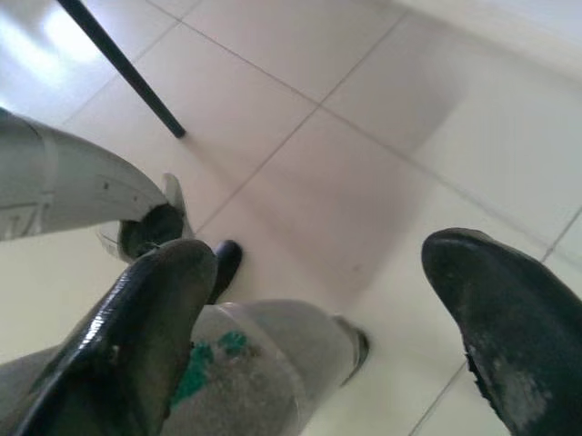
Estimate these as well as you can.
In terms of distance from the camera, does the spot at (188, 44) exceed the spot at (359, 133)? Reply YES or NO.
YES
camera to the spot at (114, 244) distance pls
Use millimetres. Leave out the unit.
409
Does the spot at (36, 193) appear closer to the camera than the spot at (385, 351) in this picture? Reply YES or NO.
YES
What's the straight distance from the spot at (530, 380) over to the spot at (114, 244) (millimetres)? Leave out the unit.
420
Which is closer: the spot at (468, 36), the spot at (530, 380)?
spot at (530, 380)
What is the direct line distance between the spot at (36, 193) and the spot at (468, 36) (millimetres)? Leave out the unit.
955
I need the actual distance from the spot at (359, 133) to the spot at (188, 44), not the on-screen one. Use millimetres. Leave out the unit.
523
